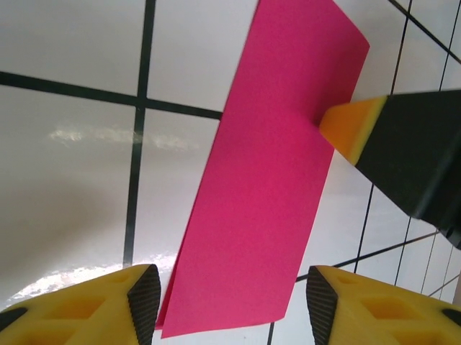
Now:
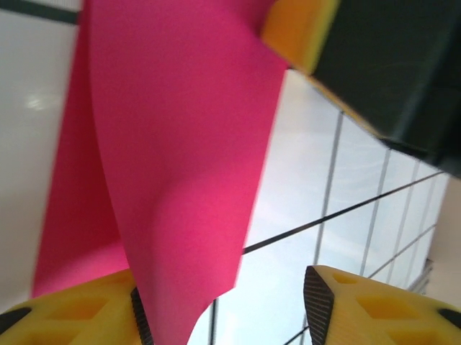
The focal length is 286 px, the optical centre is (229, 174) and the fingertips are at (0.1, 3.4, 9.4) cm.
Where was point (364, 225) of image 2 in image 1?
[392, 267]
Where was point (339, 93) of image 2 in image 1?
[374, 181]
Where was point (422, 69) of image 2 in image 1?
[434, 172]
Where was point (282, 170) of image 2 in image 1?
[328, 220]
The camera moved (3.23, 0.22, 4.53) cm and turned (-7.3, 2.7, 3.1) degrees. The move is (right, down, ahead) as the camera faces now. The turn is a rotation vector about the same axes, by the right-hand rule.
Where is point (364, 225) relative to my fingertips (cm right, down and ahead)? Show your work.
In image 1: (392, 267)
Lens distortion: small
With the camera's turn undone = (392, 267) rotated by (7.3, -2.7, -3.1) degrees = (374, 218)
Parallax in x = 374 - 364 = 10 px
Pixels from centre = 374 - 229 = 145 px
Depth = (focal length · move right - pixels from centre · move ahead) / parallax = (286 · 3.23 - 145 · 4.53) / 10 = (923.78 - 656.85) / 10 = 266.93 / 10 = 26.7 cm
Right of the camera = (x - centre x) · depth / focal length = (364 - 229) · 26.7 / 286 = 12.6 cm
Down from the camera = (y - centre y) · depth / focal length = (225 - 174) · 26.7 / 286 = 4.8 cm
From the fingertips = (right, down, depth) - fingertips = (12.6, 4.8, 26.7) - (0.1, 3.4, 9.4) = (12.5, 1.4, 17.3) cm
If I closed now, would that point be between the fingertips? no
